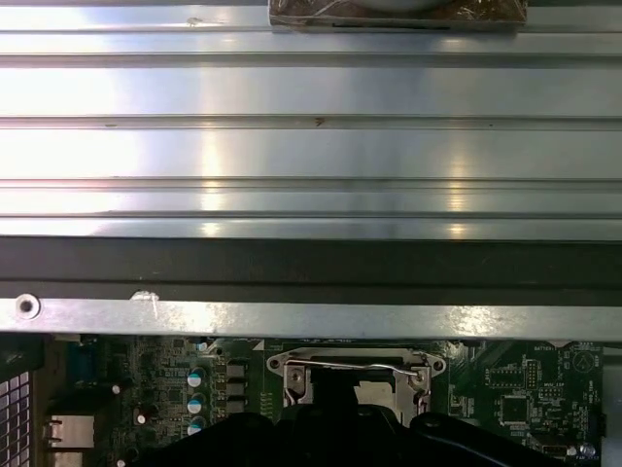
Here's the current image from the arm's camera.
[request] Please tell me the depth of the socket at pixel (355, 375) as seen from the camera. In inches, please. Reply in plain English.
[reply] Roughly 8.7 in from the viewpoint.
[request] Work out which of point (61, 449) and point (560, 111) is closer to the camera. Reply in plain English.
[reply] Point (61, 449) is nearer.
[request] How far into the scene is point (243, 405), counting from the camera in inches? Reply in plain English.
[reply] About 8.7 in.
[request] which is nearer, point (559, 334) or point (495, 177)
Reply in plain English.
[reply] Point (559, 334) is closest.
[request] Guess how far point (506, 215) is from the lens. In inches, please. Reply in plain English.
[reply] I'd say 9.9 in.
